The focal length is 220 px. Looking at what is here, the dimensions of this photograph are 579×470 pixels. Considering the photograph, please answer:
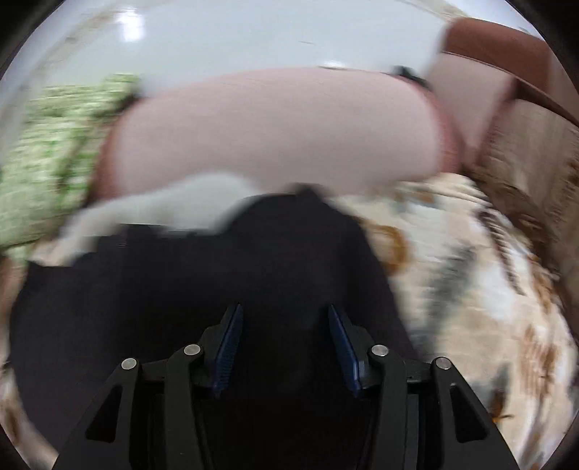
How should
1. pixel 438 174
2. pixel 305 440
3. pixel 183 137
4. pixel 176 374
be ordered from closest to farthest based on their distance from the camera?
pixel 176 374, pixel 305 440, pixel 183 137, pixel 438 174

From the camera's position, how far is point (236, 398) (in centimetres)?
9.4

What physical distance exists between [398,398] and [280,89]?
15.95 inches

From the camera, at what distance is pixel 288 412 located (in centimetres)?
9.1

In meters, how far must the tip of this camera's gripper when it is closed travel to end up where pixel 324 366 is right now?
0.040

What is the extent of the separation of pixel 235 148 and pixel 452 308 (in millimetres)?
374

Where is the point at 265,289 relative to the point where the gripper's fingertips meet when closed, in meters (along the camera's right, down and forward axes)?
(-0.013, -0.012, 0.004)

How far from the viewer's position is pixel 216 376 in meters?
0.067

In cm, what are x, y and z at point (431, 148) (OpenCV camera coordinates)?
(29.6, -20.6, 34.6)

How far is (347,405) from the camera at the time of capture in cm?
9.2

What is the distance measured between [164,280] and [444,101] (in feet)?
2.330

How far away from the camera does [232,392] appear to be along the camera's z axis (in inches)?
3.80

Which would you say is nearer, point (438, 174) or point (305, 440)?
point (305, 440)

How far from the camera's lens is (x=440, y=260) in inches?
9.85

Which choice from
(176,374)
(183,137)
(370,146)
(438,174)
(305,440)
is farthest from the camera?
(438,174)

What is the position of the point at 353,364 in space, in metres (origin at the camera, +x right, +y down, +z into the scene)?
(0.025, 0.043, 0.072)

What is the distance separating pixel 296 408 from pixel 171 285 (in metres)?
0.108

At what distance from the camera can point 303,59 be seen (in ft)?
1.379

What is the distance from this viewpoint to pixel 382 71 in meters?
0.439

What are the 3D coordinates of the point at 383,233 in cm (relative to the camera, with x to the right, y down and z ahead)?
(13.9, -2.3, 29.7)

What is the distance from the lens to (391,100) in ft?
1.051

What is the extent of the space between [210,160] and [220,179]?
0.118m

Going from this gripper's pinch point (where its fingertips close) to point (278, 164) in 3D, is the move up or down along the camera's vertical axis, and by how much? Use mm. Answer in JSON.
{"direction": "up", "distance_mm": 172}

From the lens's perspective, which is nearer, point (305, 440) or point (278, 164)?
point (305, 440)

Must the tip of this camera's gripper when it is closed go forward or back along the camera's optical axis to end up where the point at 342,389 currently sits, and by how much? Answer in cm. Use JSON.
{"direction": "back", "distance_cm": 3.2}

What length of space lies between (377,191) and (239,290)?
0.341m

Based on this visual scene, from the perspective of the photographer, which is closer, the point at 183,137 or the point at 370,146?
the point at 183,137
